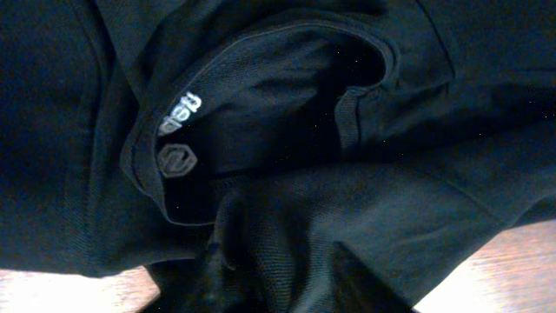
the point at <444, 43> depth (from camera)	13 cm.
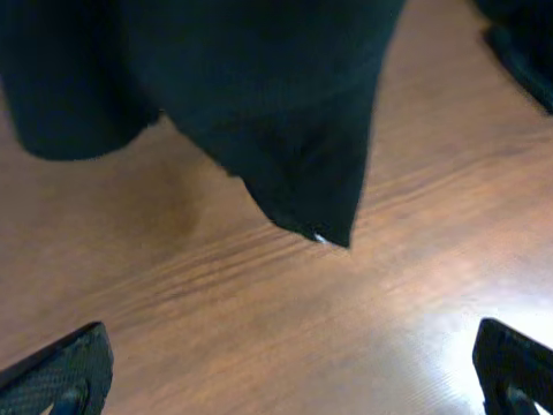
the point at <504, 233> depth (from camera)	38 cm.
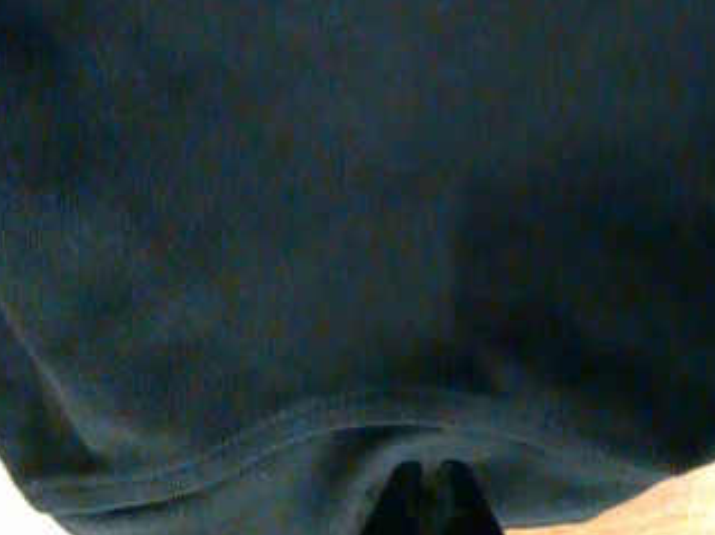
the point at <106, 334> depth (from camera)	15 cm.
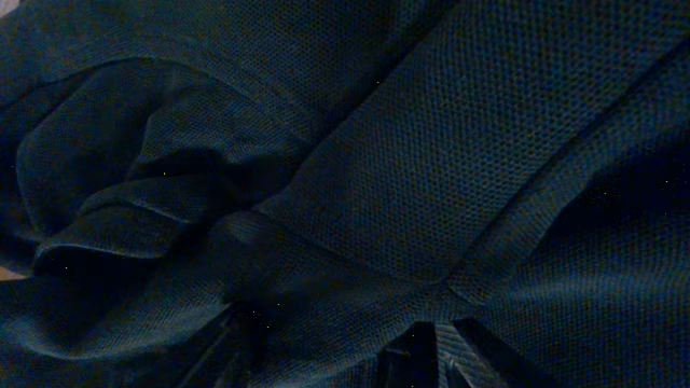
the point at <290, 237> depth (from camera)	8 cm.
